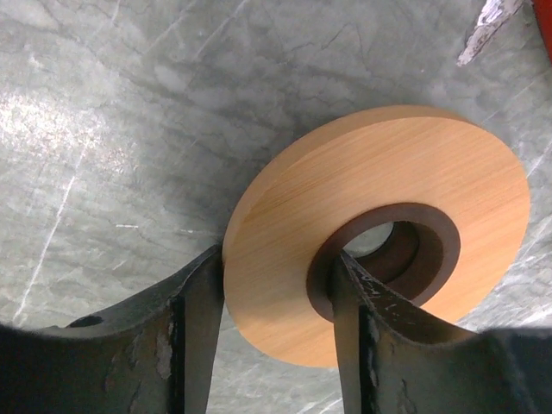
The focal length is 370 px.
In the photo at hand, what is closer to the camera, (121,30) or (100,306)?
(121,30)

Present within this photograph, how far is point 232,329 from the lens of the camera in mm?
179

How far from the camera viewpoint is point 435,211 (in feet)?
0.412

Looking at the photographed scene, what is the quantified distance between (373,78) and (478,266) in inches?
3.41

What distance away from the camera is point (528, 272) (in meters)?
0.201

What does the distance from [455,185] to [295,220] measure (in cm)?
5.6

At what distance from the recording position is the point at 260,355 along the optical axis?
193mm

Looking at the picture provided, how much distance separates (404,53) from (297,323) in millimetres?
106

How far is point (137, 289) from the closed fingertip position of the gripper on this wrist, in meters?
0.060

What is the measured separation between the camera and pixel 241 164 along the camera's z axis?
0.442 feet

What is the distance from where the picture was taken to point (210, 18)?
0.109 meters

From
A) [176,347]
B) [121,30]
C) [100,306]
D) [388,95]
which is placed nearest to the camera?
[176,347]

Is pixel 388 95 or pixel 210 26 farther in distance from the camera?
pixel 388 95

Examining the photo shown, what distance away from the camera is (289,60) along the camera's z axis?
0.119 m

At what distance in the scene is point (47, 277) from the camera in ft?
0.474

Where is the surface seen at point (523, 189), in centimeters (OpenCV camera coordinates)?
(8.9, -0.6, 12.9)

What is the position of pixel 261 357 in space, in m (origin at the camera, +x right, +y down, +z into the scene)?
(-0.007, 0.079, 0.194)

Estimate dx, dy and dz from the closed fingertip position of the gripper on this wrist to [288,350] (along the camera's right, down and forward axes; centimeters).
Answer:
(0.4, 4.1, 0.5)

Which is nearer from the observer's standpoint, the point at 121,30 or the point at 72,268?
the point at 121,30

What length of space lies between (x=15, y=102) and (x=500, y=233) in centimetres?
17.0

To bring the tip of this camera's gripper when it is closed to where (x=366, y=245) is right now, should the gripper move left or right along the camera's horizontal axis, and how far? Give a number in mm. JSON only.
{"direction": "right", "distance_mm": 40}

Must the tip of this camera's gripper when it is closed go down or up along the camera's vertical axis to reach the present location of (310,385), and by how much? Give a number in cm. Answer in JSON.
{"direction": "down", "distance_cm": 8.7}

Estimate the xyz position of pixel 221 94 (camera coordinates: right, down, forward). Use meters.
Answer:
(-0.017, -0.036, 0.121)

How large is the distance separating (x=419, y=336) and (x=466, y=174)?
0.249 feet

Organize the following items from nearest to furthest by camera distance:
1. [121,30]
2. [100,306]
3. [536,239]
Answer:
[121,30]
[100,306]
[536,239]

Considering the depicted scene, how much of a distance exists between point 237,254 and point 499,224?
0.323 feet

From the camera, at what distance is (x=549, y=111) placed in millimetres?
147
